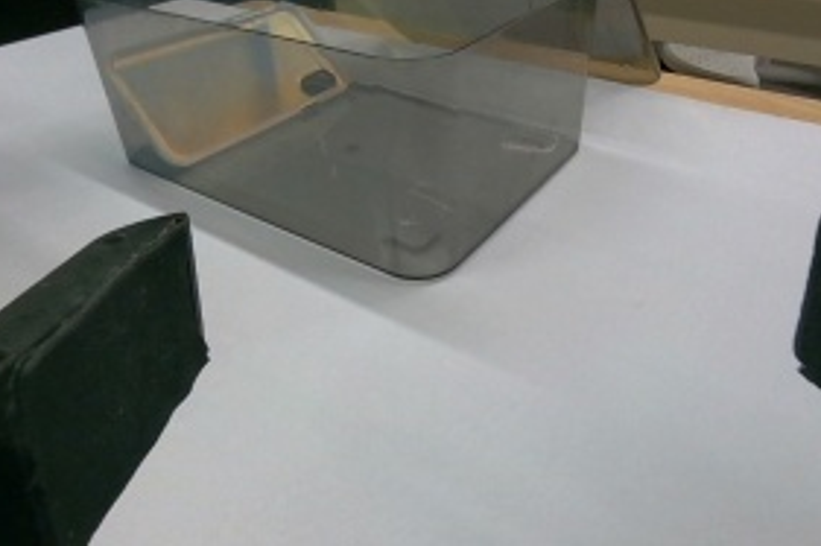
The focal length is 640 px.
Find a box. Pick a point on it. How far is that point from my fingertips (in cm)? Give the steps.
Where the fingertips would meet: pixel (489, 243), depth ≈ 11.2 cm
Box: pixel (407, 124), depth ≈ 23.1 cm
Ahead = object depth - fingertip depth = 23.1 - 11.2 = 11.9 cm
Right of the fingertips ≈ -2.0 cm
Down from the fingertips ≈ -3.5 cm
Total distance = sqrt(ahead^2 + right^2 + down^2) = sqrt(11.9^2 + (-2.0)^2 + (-3.5)^2) = 12.6 cm
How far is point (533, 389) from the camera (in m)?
0.22
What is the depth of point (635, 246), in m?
0.29
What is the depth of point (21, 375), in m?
0.06
